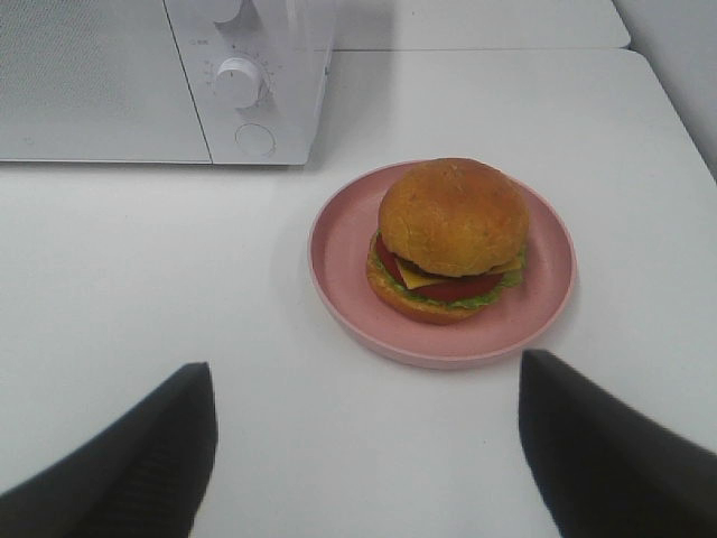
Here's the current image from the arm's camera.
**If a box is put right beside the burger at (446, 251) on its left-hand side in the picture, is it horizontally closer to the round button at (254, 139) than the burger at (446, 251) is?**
yes

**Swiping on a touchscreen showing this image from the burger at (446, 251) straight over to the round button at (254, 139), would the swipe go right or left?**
left

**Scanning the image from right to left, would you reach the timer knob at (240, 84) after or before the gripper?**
after

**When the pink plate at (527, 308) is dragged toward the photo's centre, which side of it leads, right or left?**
left

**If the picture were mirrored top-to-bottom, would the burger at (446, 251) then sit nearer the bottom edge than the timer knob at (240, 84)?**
no

